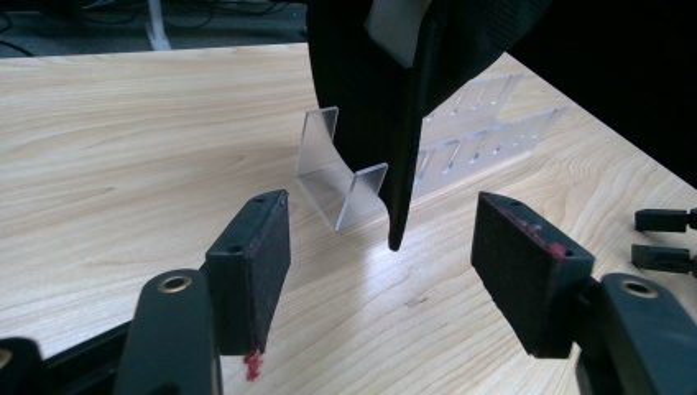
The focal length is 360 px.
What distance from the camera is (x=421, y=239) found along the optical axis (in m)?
0.294

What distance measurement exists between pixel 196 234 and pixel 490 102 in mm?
348

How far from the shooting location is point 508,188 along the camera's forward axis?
0.367 metres

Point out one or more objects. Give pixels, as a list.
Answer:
- flat clear slotted plate (480, 124)
- clear plastic stand (341, 175)

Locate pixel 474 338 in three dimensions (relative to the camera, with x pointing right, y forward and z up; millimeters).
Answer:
(89, 248, -99)

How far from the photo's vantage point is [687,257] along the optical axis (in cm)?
30.4

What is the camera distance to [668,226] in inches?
13.98

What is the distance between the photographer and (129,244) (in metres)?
0.230

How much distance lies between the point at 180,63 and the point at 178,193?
0.582 ft

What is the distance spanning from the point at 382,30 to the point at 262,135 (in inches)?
5.82

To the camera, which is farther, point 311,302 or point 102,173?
point 102,173

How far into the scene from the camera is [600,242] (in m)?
0.347

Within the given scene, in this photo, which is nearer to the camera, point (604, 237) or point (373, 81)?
point (373, 81)

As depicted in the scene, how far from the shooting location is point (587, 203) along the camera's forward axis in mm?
384

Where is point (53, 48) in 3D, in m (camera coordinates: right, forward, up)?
(-1.069, 1.286, 0.540)

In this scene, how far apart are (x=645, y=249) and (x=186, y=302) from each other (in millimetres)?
396

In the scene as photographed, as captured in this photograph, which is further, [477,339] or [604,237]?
[604,237]

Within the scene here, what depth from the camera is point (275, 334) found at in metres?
0.216
